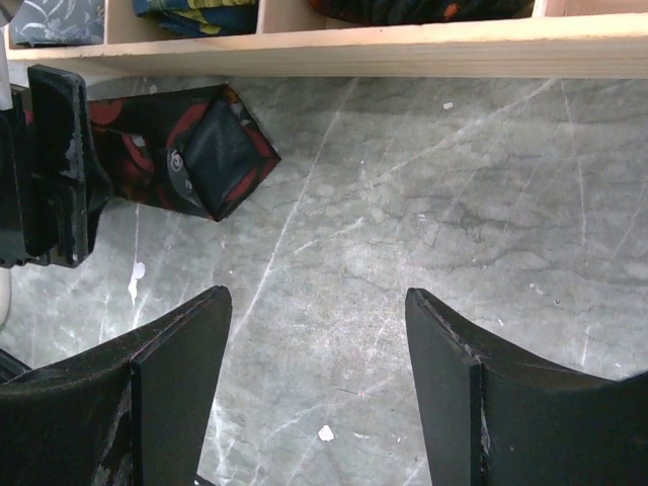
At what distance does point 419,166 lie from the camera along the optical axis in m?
0.20

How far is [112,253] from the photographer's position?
33.4cm

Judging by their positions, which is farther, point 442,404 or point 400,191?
point 400,191

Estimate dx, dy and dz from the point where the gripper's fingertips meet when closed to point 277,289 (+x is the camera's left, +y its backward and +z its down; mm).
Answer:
(24, -103, 8)

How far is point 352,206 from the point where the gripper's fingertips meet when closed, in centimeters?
8.4

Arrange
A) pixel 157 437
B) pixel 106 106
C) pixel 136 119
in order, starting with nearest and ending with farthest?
pixel 157 437 → pixel 136 119 → pixel 106 106

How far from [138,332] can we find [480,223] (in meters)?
0.14

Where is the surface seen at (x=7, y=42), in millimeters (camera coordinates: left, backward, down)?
(209, -291, -133)

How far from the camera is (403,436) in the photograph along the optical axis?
0.716 feet

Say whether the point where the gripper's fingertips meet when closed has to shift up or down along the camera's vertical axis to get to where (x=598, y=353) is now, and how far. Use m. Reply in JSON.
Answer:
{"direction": "down", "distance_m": 0.026}

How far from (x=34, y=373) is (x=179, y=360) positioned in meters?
0.03

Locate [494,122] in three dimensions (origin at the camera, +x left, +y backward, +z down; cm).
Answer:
(-7.3, -18.4, -5.1)

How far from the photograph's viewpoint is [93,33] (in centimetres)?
24.5

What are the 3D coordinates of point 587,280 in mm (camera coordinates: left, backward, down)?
(-105, -171, 15)

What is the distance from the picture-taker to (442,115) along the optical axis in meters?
0.20

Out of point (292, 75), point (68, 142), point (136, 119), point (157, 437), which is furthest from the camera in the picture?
point (136, 119)

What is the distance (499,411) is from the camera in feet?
0.21

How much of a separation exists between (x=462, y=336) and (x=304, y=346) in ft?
0.53

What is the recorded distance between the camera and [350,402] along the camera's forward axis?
0.23 m

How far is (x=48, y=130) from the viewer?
20.6cm

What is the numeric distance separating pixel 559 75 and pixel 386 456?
0.634ft

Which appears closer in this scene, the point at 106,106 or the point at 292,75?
the point at 292,75

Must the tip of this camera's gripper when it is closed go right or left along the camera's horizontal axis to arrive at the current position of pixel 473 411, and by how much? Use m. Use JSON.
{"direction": "right", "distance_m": 0.029}

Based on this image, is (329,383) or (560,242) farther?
(329,383)

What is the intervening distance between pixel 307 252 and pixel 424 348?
0.13 m

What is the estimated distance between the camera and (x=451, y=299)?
0.657 ft

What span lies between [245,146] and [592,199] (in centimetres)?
17.4
